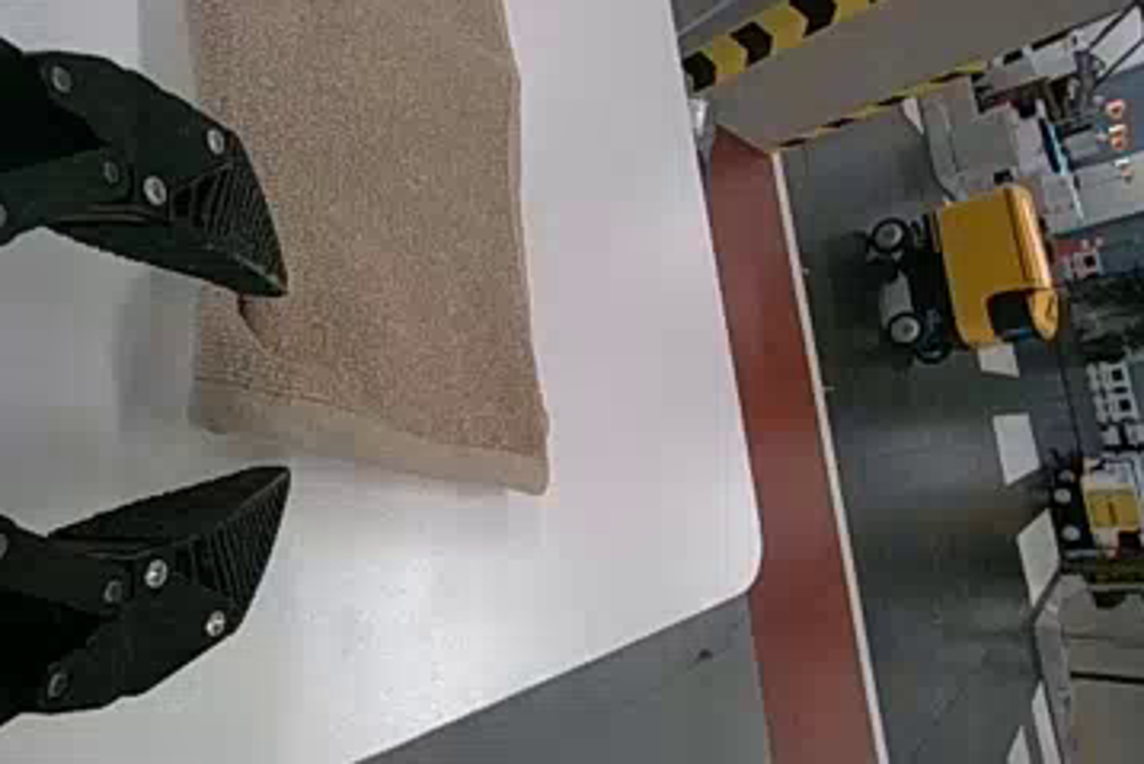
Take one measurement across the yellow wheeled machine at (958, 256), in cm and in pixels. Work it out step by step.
Physical span ≈ 73.9 cm
Edge pixels: (949, 206), (977, 348)
Apparent span = √((977 - 949)² + (348 - 206)²) = 145 px
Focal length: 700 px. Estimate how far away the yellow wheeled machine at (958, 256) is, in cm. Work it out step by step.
Distance from the camera = focal length · physical span / apparent span = 700 · 73.9 / 145 = 356.8 cm
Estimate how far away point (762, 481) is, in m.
2.363
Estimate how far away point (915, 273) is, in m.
3.750
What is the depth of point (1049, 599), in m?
5.820
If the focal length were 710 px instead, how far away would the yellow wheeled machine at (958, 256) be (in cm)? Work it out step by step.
Distance from the camera = focal length · physical span / apparent span = 710 · 73.9 / 145 = 361.9 cm
